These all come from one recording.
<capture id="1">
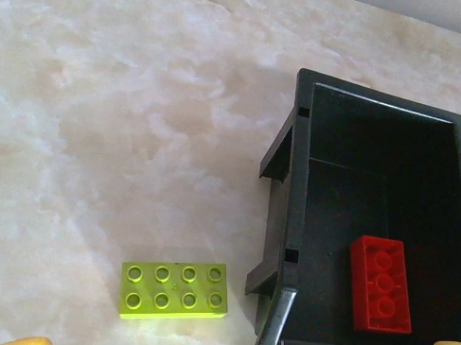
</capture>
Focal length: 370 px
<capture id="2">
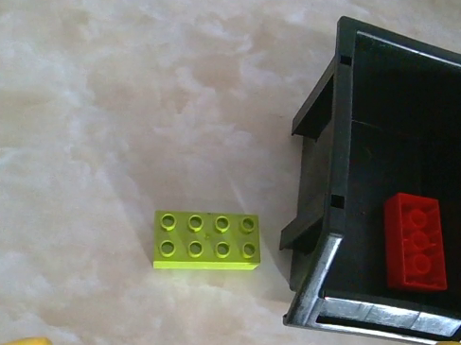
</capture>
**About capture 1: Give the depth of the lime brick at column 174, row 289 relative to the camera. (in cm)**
22.2 cm

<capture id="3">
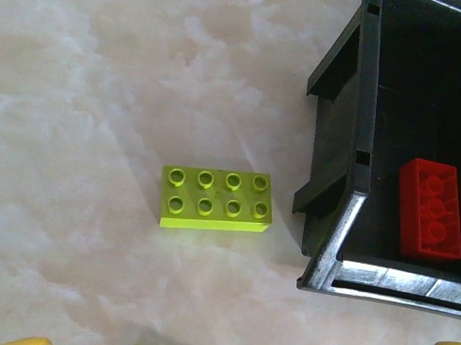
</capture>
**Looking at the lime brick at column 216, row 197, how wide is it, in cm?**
3.4 cm

